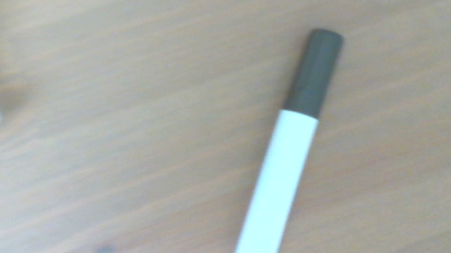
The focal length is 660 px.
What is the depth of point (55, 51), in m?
0.289
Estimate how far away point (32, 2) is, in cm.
29.0
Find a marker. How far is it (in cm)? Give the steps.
Pixel: (297, 121)
Edges: (256, 188), (293, 199)
Apparent size = sqrt((293 - 256)^2 + (199 - 188)^2) = 39 px
True size ≈ 1.6 cm
Depth = focal length * true size / apparent size = 660 * 1.6 / 39 = 27.1 cm
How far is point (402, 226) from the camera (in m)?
0.298
